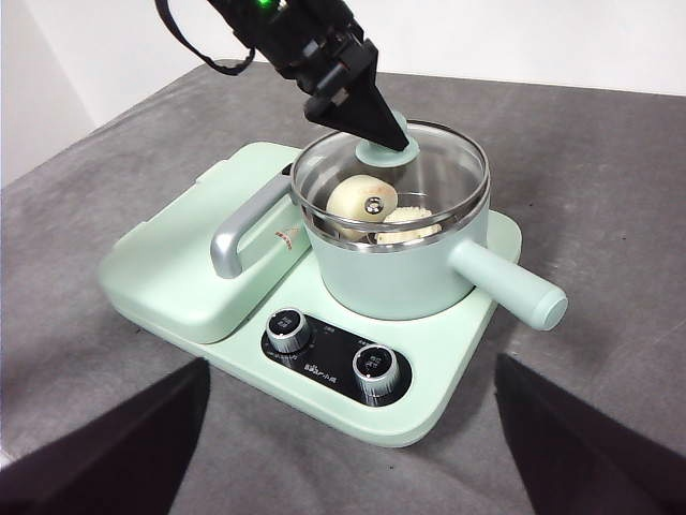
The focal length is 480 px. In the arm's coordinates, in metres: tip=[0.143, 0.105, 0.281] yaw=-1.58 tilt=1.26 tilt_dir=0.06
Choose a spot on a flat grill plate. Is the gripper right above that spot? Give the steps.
Flat grill plate: pixel (183, 259)
Spot straight below the gripper: below the image
Error right in the image ≈ -0.193 m
Error up in the image ≈ 0.269 m
Image right, in the arm's axes = (cos(yaw), sin(yaw)) = (cos(-1.58), sin(-1.58)) = (-0.009, -1.000)
Image up, in the arm's axes = (-sin(yaw), cos(yaw)) = (1.000, -0.009)
Move = error right × image right + error up × image up = -0.193 × (-0.009, -1.000) + 0.269 × (1.000, -0.009) = (0.271, 0.191) m
New position = tip + move = (0.143, 0.105) + (0.271, 0.191) = (0.414, 0.296) m
Length of the move = √(0.271² + 0.191²) = 0.332 m
Lined up (within 0.02 m)? 0.332 ≥ 0.02, so no
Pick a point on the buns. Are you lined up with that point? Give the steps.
Buns: pixel (375, 209)
Spot straight below the gripper: below the image
Error right in the image ≈ -0.008 m
Error up in the image ≈ 0.264 m
Image right, in the arm's axes = (cos(yaw), sin(yaw)) = (cos(-1.58), sin(-1.58)) = (-0.009, -1.000)
Image up, in the arm's axes = (-sin(yaw), cos(yaw)) = (1.000, -0.009)
Move = error right × image right + error up × image up = -0.008 × (-0.009, -1.000) + 0.264 × (1.000, -0.009) = (0.264, 0.006) m
New position = tip + move = (0.143, 0.105) + (0.264, 0.006) = (0.407, 0.111) m
Length of the move = √(0.264² + 0.006²) = 0.264 m
Lined up (within 0.02 m)? 0.264 ≥ 0.02, so no
